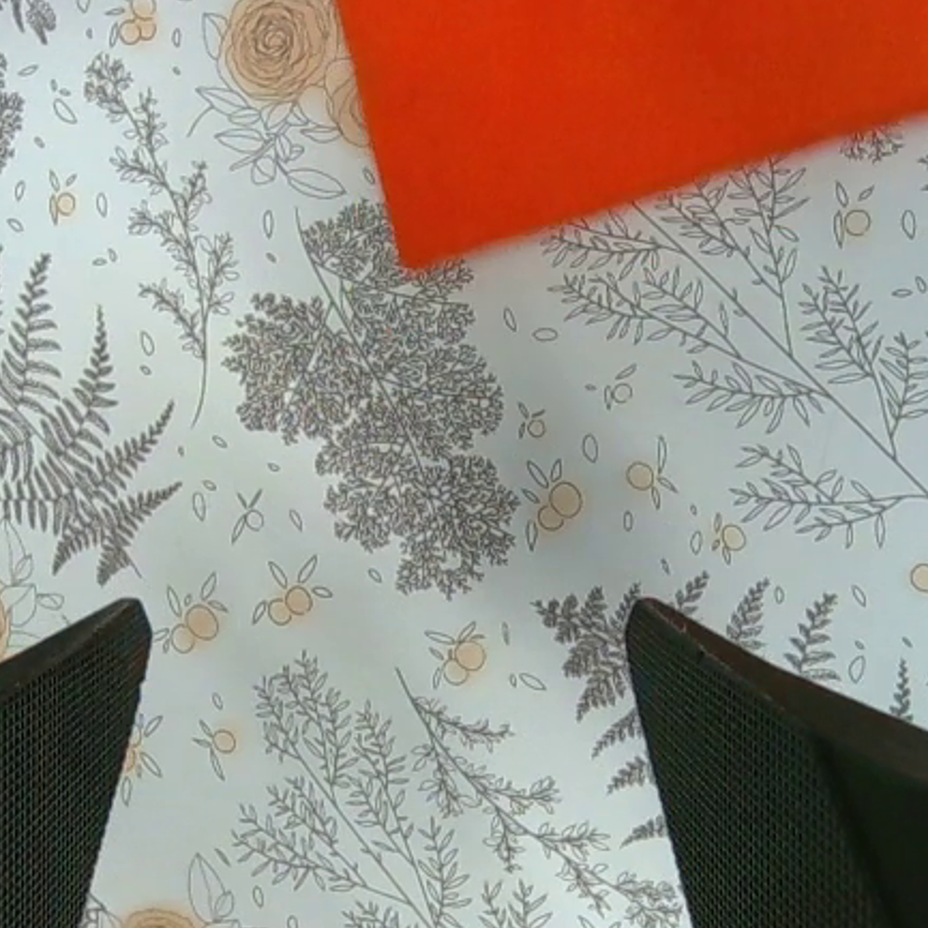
From the jaws, how far left or right is the fabric at (566, 101)?
A) left 55 mm
B) right 55 mm
B) right 55 mm
What is the projected distance from the fingertips to the fabric at (566, 101) along the approach direction?
A) 775 mm
B) 184 mm
C) 377 mm
B) 184 mm
